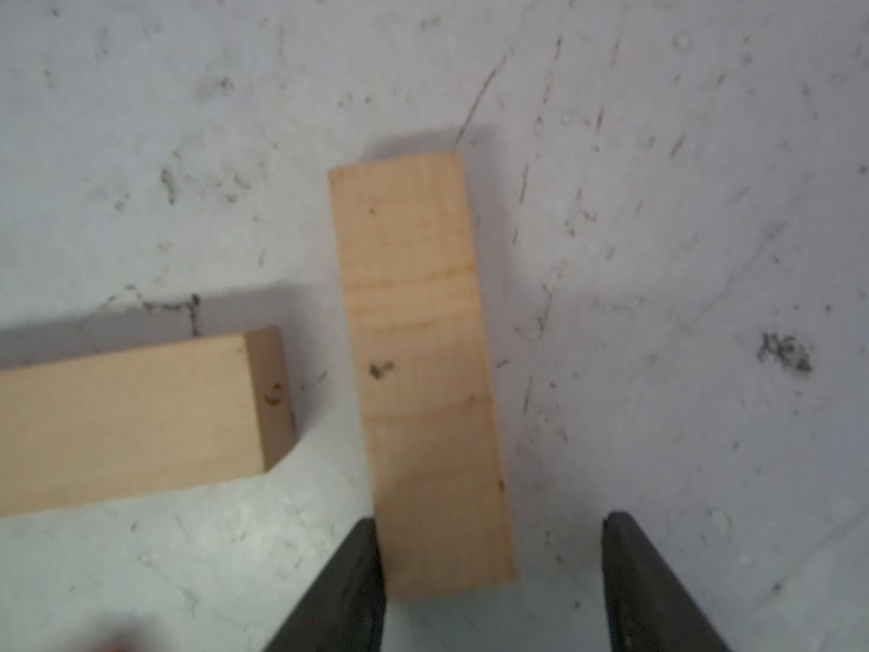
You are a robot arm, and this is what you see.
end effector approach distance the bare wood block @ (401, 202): 2.0 centimeters
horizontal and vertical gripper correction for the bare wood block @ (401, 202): Left by 1.5 centimeters, up by 6.0 centimeters
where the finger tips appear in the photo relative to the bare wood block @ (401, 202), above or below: Below
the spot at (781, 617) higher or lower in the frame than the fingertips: Lower
